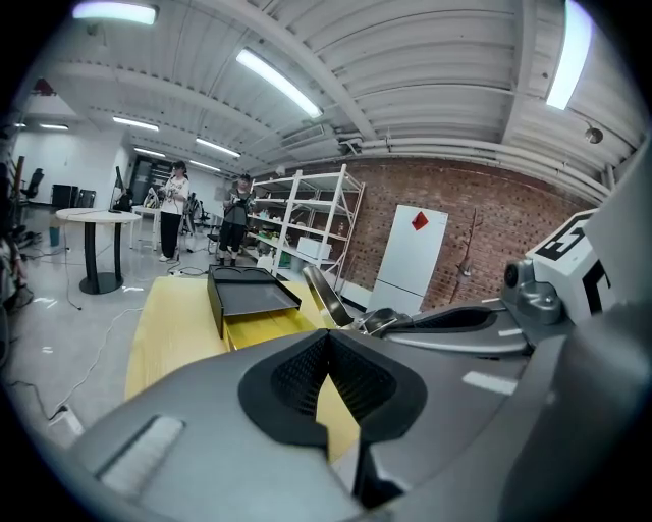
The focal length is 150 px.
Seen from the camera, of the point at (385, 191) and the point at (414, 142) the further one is the point at (385, 191).
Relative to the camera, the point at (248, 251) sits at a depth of 47.6 feet.
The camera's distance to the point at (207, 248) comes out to 40.5 feet.
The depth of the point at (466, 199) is 22.6 feet.
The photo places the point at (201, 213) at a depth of 56.6 feet.
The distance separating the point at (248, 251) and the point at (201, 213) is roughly 38.0 feet.
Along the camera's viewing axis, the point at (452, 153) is 21.4 feet out.
